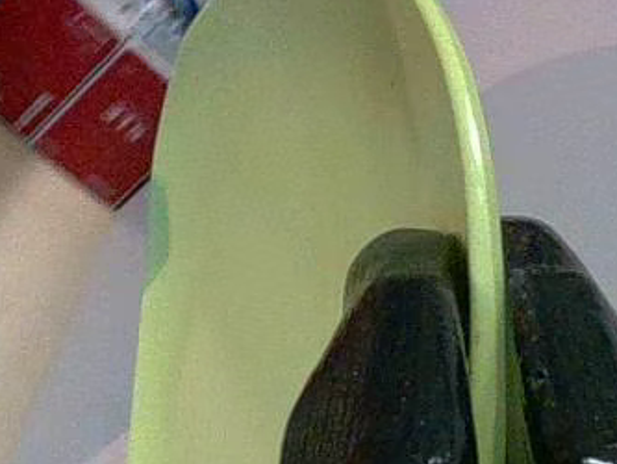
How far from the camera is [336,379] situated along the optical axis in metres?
0.067

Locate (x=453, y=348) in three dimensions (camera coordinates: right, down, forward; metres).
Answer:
(0.013, 0.010, 0.066)

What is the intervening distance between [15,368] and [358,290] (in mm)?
614

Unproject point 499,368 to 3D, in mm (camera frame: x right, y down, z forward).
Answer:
(18, 13, 70)

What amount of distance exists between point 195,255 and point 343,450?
18.0cm

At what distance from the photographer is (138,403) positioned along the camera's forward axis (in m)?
0.239

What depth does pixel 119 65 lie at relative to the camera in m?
0.755

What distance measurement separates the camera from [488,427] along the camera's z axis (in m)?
0.069

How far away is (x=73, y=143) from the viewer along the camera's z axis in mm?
800

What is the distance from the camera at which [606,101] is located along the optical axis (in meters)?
0.240

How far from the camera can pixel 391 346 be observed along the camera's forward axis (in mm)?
66

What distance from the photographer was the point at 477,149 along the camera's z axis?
79 mm

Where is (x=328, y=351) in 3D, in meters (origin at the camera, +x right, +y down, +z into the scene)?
(0.002, 0.011, 0.071)

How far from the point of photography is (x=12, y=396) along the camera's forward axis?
2.023ft
